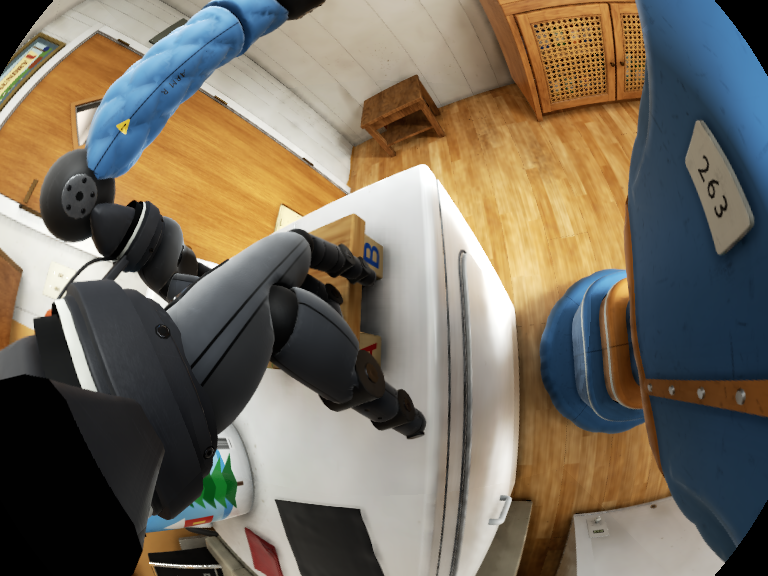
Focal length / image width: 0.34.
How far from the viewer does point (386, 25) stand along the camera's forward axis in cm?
98.6

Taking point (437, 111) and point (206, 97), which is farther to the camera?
point (437, 111)

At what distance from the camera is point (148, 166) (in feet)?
2.225

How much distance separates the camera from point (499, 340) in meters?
0.484

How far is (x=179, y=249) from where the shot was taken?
0.658 ft

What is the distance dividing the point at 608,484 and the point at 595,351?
73.8 centimetres

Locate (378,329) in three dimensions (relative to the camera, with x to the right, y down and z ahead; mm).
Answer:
(-6, 42, 265)

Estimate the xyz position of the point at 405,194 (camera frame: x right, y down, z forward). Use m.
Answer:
(0.025, -0.110, 0.296)

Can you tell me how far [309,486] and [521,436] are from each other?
910mm

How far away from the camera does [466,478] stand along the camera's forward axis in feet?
0.807

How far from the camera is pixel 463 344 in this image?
297mm

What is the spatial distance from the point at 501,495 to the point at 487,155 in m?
1.492

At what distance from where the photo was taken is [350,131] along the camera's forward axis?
1.824 meters

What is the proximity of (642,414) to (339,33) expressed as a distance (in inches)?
81.65

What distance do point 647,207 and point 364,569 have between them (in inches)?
19.17

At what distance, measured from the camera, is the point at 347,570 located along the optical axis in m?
0.185

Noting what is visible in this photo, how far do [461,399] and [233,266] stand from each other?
271 mm

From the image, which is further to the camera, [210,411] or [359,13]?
[359,13]

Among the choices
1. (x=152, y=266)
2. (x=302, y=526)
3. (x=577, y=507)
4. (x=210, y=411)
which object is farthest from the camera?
(x=577, y=507)

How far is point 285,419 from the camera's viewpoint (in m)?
0.306

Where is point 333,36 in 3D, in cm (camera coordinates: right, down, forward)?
(-30.1, -149.8, 104.5)

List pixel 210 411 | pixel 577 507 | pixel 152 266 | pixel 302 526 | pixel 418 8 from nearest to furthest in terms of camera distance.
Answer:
pixel 210 411 → pixel 152 266 → pixel 302 526 → pixel 577 507 → pixel 418 8

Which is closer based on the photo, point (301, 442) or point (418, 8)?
point (301, 442)
